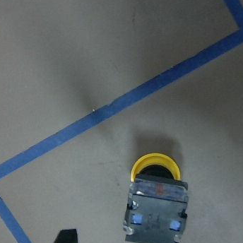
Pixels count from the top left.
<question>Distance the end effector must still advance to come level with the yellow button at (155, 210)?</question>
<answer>37 mm</answer>
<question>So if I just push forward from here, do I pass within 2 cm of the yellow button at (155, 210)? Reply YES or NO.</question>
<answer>YES</answer>
